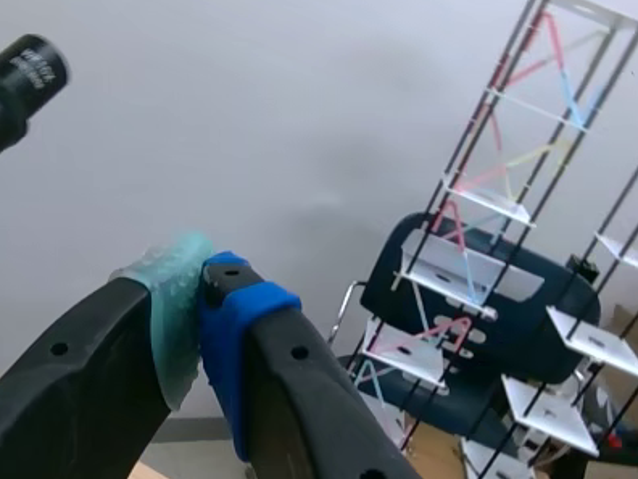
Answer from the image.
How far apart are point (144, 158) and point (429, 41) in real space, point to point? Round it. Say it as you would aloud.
sixty-one centimetres
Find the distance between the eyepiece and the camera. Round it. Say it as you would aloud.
twenty-six centimetres
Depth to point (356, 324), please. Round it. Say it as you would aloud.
one hundred fifty-three centimetres
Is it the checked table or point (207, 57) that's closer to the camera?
no checked table visible
